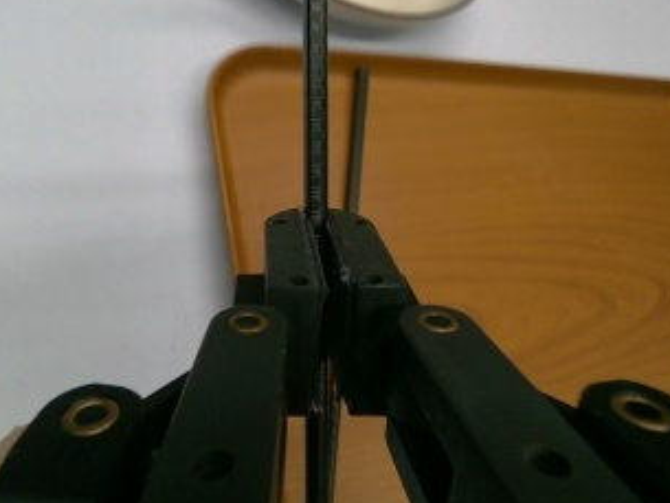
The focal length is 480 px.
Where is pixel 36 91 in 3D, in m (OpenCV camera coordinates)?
(-0.123, -0.067, 0.184)

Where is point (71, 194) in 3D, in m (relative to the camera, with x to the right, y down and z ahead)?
(-0.102, -0.022, 0.175)

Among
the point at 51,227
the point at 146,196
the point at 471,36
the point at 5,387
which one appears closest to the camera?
the point at 5,387

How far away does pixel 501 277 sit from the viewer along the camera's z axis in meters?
0.244

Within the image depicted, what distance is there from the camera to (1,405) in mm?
142

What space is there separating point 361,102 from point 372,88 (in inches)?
0.66

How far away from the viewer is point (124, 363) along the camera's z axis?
0.537 ft

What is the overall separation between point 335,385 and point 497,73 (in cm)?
25.4

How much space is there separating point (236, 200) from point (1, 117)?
0.098 metres

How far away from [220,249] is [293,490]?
0.096 metres

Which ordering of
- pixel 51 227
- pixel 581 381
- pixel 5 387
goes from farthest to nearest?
pixel 581 381, pixel 51 227, pixel 5 387

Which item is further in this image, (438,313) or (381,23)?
(381,23)

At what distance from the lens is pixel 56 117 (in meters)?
0.184

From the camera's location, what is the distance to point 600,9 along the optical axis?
378mm

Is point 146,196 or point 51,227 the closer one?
point 51,227

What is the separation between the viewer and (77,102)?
0.190 metres

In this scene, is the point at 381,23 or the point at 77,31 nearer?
the point at 77,31

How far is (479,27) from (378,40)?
81 millimetres

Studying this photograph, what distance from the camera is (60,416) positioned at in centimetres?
5.6

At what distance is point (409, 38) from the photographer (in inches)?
11.11

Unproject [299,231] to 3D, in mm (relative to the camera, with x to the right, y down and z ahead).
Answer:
(-8, -4, 100)

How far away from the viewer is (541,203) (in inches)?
10.78

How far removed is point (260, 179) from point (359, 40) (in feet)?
0.373
